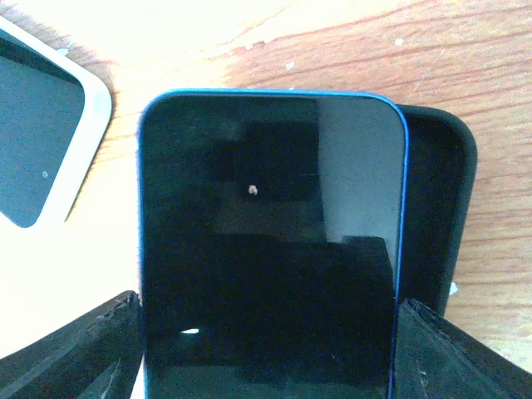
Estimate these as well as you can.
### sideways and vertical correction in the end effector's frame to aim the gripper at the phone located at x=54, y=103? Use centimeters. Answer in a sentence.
The sideways and vertical offset from the gripper's axis to the phone located at x=54, y=103 is 8.8 centimeters left and 4.7 centimeters up.

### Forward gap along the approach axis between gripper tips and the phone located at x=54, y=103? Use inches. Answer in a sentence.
To be level with the phone located at x=54, y=103, the gripper must still advance 2.4 inches.

